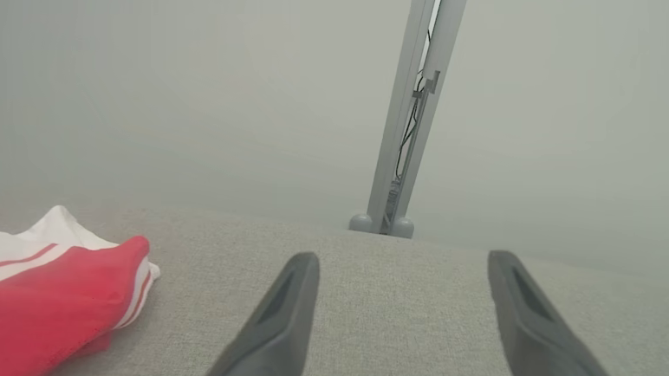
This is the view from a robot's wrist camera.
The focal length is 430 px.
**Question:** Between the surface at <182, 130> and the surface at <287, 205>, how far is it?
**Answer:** 19.4 cm

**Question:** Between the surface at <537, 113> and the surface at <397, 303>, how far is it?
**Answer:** 46.5 cm

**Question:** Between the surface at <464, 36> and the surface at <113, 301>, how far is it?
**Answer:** 55.6 cm

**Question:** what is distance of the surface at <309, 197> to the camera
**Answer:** 73.6 cm

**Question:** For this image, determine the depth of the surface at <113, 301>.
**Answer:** 25.6 cm

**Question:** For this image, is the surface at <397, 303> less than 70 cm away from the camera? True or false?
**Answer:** true

